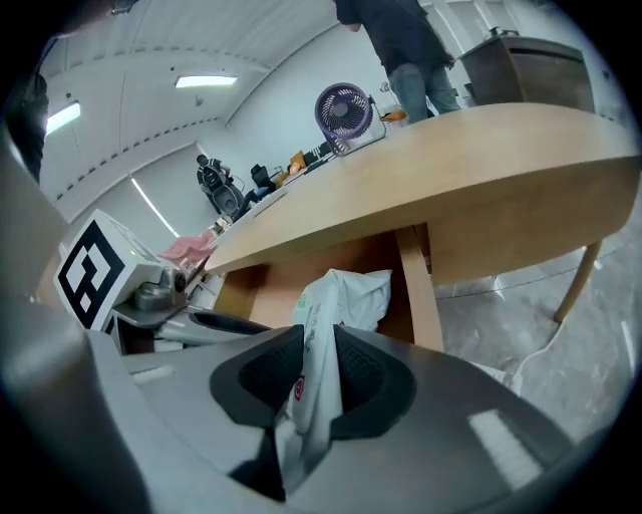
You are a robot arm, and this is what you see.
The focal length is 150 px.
Estimate how far from the lens the surface at (249, 119) is. Answer in feet. Round it.
=> Roughly 9 feet from the viewpoint.
Can you see whether the surface at (235, 196) or the surface at (279, 121) is farther from the camera?
=> The surface at (279, 121) is the more distant one.
depth check: the surface at (296, 150) vs the surface at (382, 119), which is farther
=> The surface at (296, 150) is the farther one.
Judging by depth only, is the surface at (219, 202) nearer to the viewer than the surface at (286, 143)?
=> Yep
